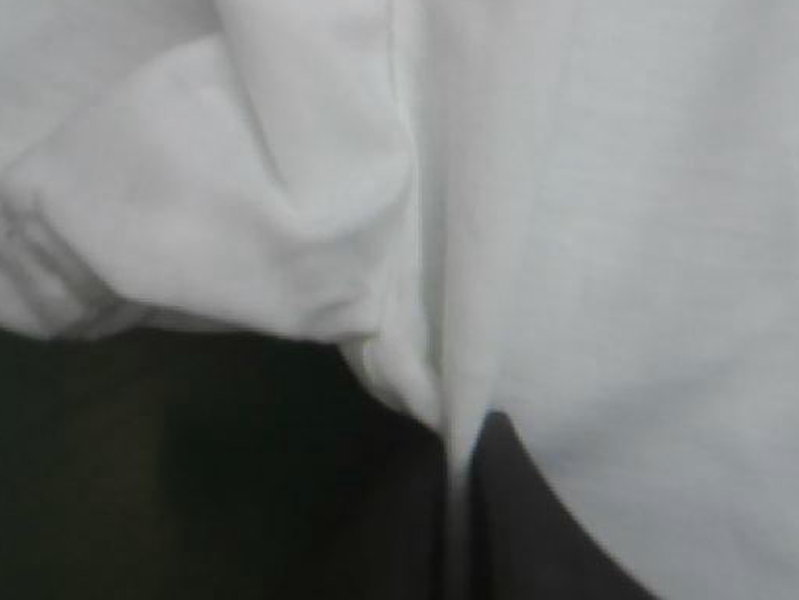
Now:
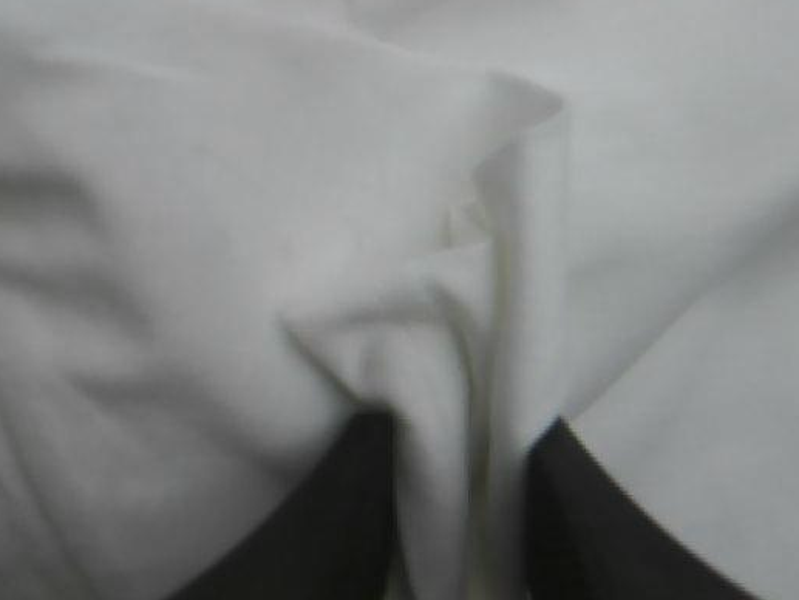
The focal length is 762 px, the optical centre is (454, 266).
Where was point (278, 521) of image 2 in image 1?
on the gripper
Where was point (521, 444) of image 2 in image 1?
moved
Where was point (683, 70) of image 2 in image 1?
out of view
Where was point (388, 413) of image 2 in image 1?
moved
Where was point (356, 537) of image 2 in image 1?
on the gripper
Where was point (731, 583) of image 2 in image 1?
on the gripper
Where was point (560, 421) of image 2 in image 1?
on the gripper
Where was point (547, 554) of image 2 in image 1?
on the gripper
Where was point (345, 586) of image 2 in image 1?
on the gripper
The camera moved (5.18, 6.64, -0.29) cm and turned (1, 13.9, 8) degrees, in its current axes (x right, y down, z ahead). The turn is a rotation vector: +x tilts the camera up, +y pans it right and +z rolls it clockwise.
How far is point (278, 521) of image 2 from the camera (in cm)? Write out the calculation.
In image 1: it moves with the camera, so can't triangulate
Depth by eye: about 8.4 cm
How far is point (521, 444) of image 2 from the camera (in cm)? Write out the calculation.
In image 1: it moved, so can't triangulate
Depth by eye: about 11.0 cm
